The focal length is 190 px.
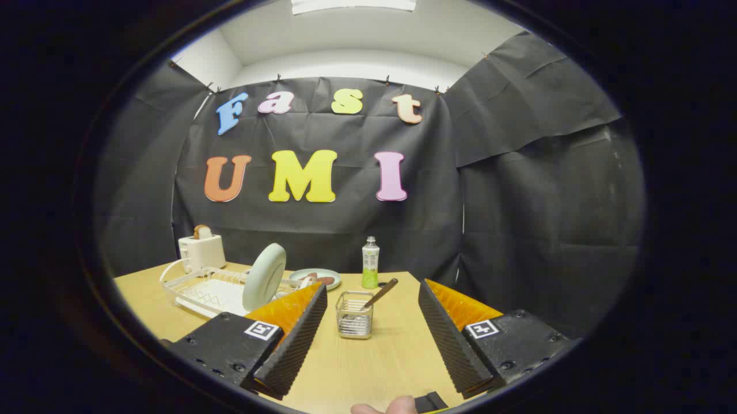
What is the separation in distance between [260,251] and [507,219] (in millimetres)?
1185

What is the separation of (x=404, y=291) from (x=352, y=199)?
56.6 centimetres

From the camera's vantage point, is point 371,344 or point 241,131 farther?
point 241,131

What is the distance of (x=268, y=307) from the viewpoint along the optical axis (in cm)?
8.8

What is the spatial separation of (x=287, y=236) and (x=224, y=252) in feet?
1.33

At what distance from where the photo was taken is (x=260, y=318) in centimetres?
7.3

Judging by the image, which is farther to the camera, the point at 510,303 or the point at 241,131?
the point at 241,131

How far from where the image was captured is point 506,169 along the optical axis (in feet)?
2.21

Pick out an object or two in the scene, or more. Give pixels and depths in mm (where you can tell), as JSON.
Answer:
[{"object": "toaster", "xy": [201, 250]}, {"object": "green bottle", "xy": [370, 263], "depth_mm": 612}, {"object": "round pale plate", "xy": [264, 277], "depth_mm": 256}, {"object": "wire basket", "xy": [354, 315]}, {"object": "wooden table", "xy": [357, 368]}, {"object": "leaning spoon", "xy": [381, 292], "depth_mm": 300}]

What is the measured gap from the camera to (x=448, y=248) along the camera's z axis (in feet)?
3.22

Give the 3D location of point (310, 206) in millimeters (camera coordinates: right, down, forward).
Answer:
(-310, -26, 875)

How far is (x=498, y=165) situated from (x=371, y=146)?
69.4cm

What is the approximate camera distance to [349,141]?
38.25 inches

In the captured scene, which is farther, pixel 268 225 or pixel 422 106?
pixel 422 106

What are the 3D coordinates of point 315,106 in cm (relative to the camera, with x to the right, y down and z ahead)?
(-35.8, -74.4, 92.4)

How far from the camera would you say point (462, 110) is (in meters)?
0.94

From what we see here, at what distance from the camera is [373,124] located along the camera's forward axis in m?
1.02

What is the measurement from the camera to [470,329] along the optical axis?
61 mm
